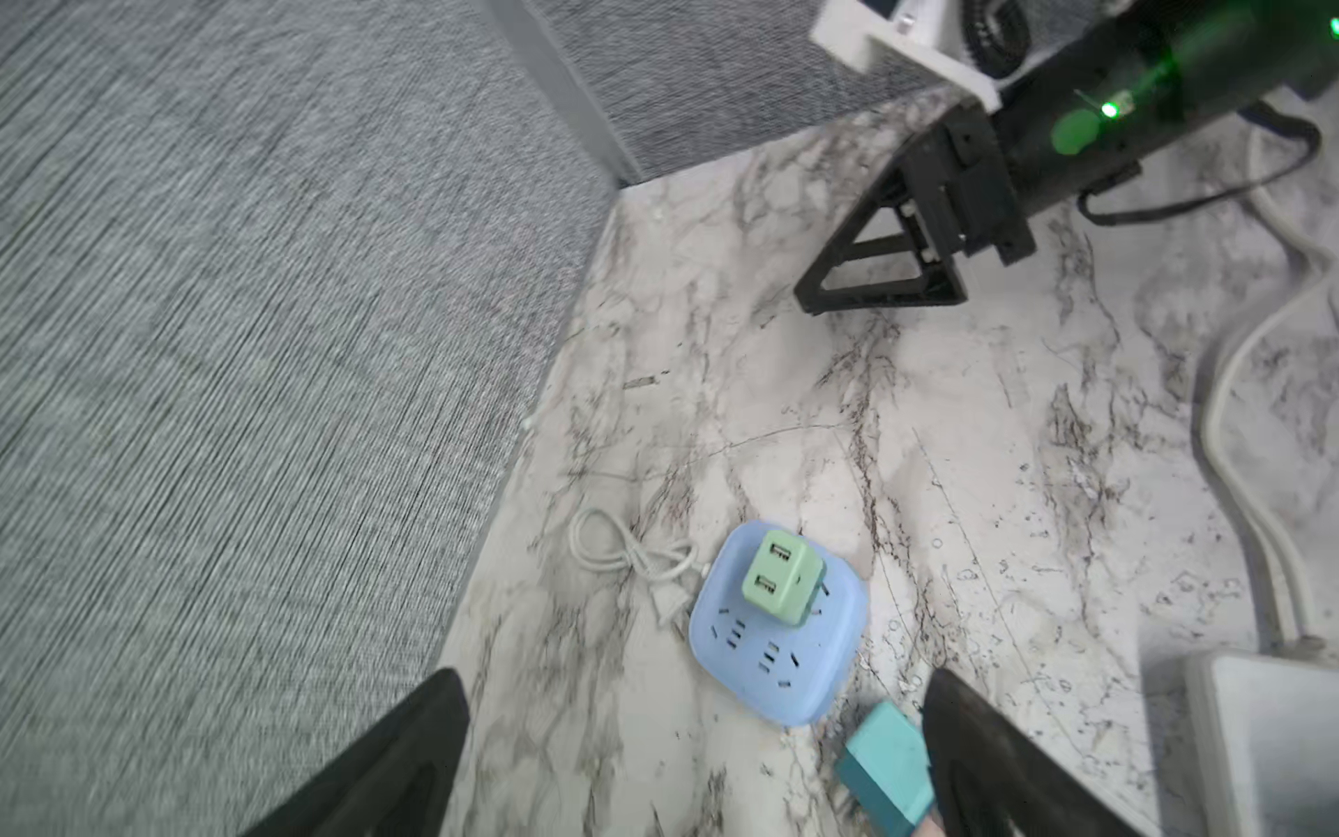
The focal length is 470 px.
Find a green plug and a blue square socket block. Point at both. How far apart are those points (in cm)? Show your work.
Green plug: at (783, 586), depth ~ 24.8 cm
Blue square socket block: at (778, 656), depth ~ 27.8 cm
Difference across the image ~ 4.8 cm
Depth difference = 27.8 - 24.8 = 3.0 cm
Straight-line distance = sqrt(difference across the image**2 + depth difference**2) = sqrt(4.8**2 + 3.0**2) = 5.7 cm
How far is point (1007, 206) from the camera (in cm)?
20.1
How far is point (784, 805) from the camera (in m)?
0.27
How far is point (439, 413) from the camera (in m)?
0.51
